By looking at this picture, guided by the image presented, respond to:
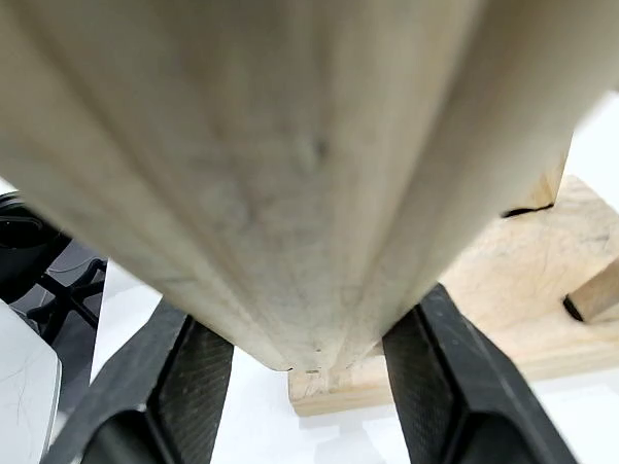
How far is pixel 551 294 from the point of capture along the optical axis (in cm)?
16.4

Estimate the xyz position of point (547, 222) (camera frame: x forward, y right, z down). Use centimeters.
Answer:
(18.8, 14.3, -0.5)

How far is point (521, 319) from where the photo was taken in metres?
0.159

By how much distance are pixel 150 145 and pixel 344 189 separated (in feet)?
0.084

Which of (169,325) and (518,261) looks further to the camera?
(518,261)

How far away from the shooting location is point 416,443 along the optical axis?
64 mm

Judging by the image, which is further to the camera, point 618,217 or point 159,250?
point 618,217

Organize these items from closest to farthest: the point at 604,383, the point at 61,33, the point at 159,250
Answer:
the point at 61,33, the point at 159,250, the point at 604,383

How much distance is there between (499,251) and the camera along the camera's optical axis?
18.5cm

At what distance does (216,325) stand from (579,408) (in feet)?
0.644

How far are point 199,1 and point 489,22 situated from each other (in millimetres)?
29

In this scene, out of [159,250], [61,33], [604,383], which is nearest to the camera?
[61,33]

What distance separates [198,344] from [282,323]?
0.059 feet

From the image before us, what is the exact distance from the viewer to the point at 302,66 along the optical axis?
34 mm

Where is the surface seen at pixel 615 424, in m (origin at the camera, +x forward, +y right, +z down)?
(0.149, 0.155, 0.097)

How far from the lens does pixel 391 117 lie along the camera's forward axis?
3.9cm

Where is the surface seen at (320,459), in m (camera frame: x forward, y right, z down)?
(0.173, 0.007, 0.131)

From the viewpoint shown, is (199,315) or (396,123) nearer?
(396,123)

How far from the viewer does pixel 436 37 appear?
0.035 metres

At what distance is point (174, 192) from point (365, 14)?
0.103 ft

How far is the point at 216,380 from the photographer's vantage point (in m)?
0.072

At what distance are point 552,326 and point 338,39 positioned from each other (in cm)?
18.9

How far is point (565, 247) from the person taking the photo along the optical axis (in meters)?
0.178
